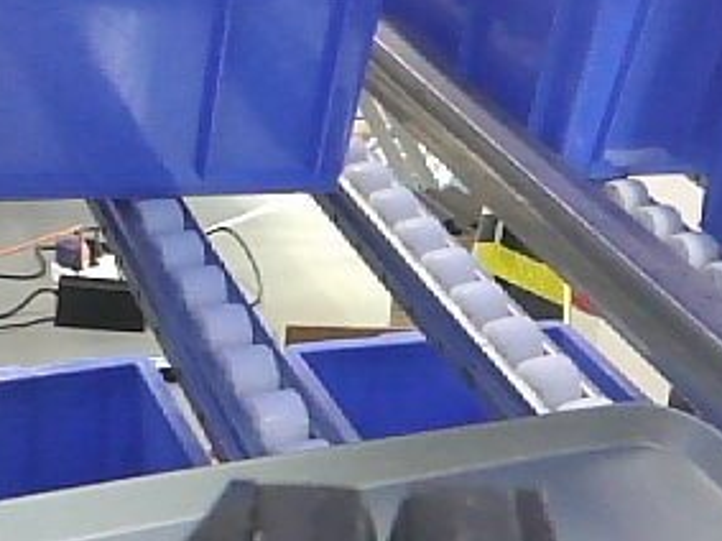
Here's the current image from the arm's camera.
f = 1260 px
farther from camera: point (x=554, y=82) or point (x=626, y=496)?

Point (x=554, y=82).

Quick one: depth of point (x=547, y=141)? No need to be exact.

Approx. 0.77 m.

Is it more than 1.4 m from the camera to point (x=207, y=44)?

No.

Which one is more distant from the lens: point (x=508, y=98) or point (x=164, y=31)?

Point (x=508, y=98).

